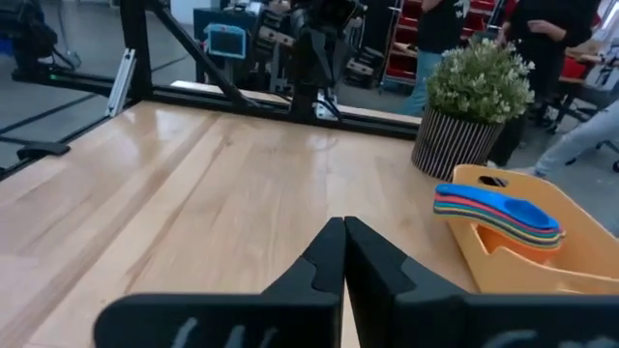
How much farther from the camera is the point at [280, 227] than the point at [405, 276]?
Options: 23 cm | 16 cm | 33 cm
33 cm

What's the range from the camera to the point at [513, 269]?
Options: 29 cm | 15 cm | 59 cm
29 cm

At what distance from the camera does the point at [590, 100] appear?
Options: 114 cm | 187 cm | 305 cm | 498 cm
305 cm

the depth at the point at [17, 161]?
Options: 44 cm | 68 cm
44 cm

